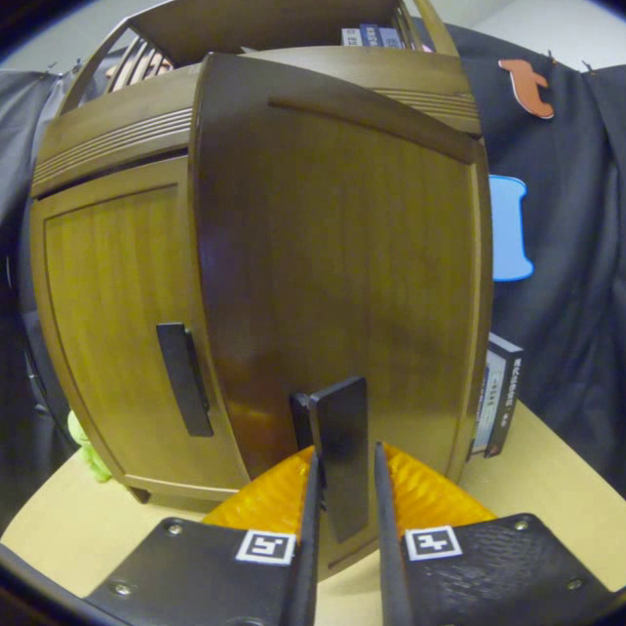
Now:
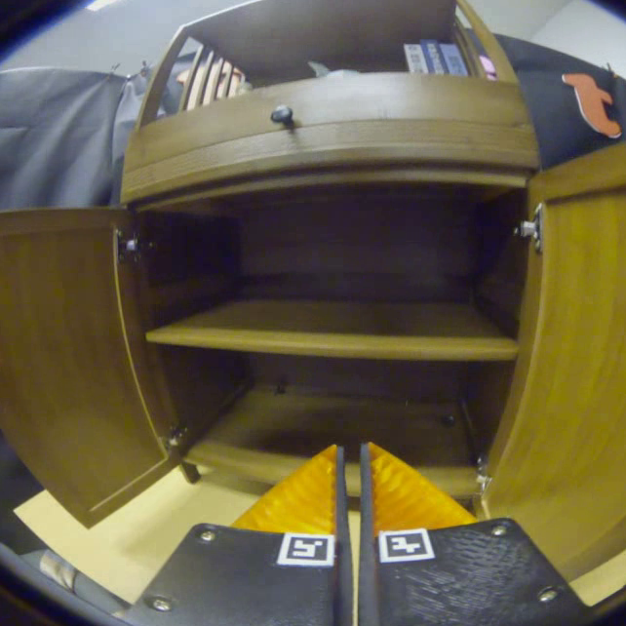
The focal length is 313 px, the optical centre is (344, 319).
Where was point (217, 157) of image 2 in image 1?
[133, 137]
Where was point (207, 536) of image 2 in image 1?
on the gripper
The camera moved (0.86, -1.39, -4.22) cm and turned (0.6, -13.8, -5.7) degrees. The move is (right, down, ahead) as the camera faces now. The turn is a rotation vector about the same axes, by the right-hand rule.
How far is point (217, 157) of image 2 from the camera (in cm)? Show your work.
Same point in image 1: (133, 137)
Lens distortion: too large to triangulate
Depth by eye: about 30.4 cm
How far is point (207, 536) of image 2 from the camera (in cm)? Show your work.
Same point in image 1: it moves with the camera, so can't triangulate
Depth by eye: about 6.1 cm
